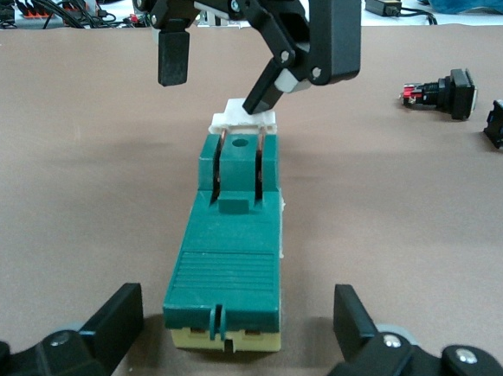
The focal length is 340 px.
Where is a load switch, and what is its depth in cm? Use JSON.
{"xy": [228, 252], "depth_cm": 14.0}
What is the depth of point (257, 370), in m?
0.130
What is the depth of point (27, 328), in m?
0.144
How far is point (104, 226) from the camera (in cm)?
19.6
